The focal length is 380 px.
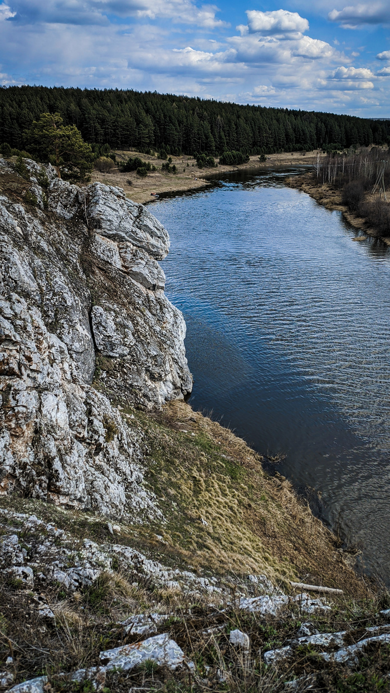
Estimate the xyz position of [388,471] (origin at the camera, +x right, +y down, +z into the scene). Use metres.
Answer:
(9.75, 6.27, 18.89)

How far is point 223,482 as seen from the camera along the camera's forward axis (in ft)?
54.5

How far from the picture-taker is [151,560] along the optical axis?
998 centimetres

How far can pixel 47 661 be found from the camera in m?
5.38

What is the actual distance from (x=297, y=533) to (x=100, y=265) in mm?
16684

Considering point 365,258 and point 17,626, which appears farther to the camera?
point 365,258

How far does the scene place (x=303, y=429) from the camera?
2155 centimetres

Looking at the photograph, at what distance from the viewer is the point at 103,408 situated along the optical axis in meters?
14.4

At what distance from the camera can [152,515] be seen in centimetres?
1293

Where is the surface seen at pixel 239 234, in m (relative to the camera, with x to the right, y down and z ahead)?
(6.87, -17.34, 58.22)

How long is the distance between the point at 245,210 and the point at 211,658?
2984 inches

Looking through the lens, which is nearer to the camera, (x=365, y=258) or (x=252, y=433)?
(x=252, y=433)

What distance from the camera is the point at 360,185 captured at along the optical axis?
78625 mm

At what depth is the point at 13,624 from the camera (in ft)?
19.4

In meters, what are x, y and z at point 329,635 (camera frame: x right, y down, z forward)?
(2.30, 4.96, 6.43)

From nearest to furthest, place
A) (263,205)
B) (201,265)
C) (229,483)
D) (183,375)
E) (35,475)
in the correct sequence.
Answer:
1. (35,475)
2. (229,483)
3. (183,375)
4. (201,265)
5. (263,205)

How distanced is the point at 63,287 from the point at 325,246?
147 feet

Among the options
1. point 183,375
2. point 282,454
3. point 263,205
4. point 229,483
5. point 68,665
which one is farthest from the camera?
point 263,205

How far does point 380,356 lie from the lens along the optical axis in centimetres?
2733

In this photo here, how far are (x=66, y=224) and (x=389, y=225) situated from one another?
53.4 m

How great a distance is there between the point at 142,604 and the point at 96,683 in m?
2.63

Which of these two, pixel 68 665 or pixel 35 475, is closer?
pixel 68 665

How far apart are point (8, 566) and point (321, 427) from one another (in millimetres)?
18093
